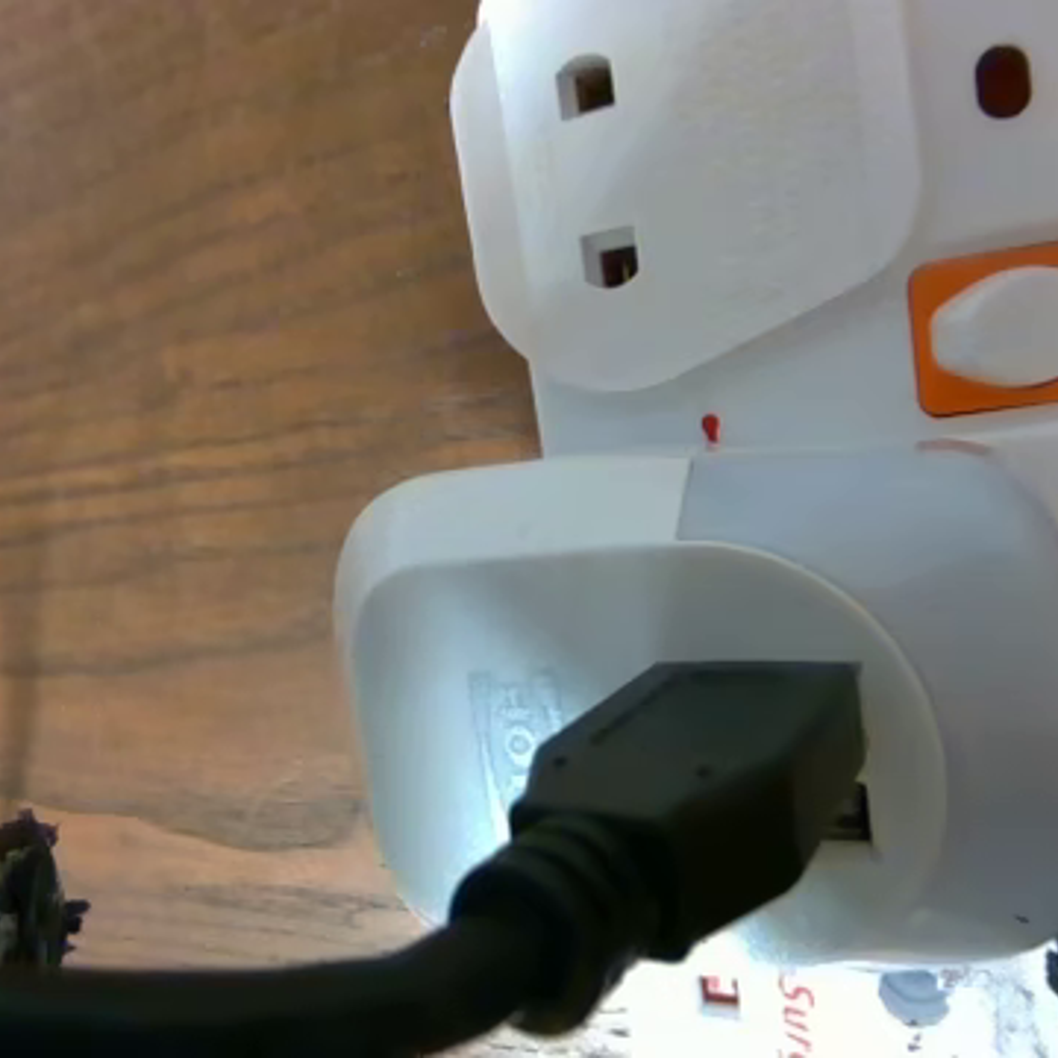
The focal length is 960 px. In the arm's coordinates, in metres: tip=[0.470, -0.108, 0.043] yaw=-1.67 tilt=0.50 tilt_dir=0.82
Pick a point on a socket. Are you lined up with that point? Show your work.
Socket: pixel (839, 148)
Where the gripper would land: (503, 875)
Offset right in the picture ≈ 0.026 m
Offset up in the picture ≈ 0.071 m
Picture right, in the arm's axes = (cos(yaw), sin(yaw)) = (cos(-1.67), sin(-1.67)) = (-0.099, -0.995)
Picture up, in the arm's axes = (-sin(yaw), cos(yaw)) = (0.995, -0.099)
Move = offset right × picture right + offset up × picture up = 0.026 × (-0.099, -0.995) + 0.071 × (0.995, -0.099) = (0.068, -0.033) m
Target = tip + move = (0.470, -0.108) + (0.068, -0.033) = (0.538, -0.141) m
Length of the move = √(0.068² + (-0.033)²) = 0.076 m
Lined up (within 0.02 m)? 0.076 ≥ 0.02, so no
